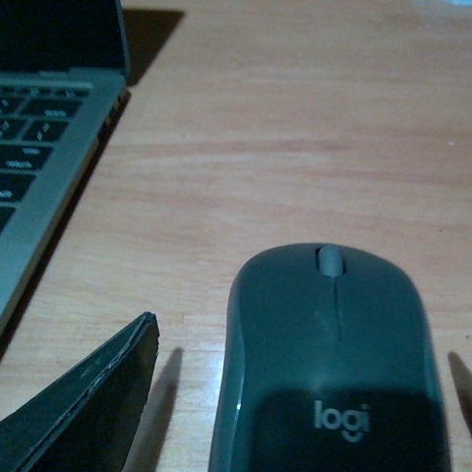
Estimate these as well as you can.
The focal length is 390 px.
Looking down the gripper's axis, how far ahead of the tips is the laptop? 6.2 centimeters
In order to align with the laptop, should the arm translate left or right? left
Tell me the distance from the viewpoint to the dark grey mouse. 8.6 centimeters
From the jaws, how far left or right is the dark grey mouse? 0.3 centimeters to the right
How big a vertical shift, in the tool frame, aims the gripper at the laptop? 1.3 centimeters up
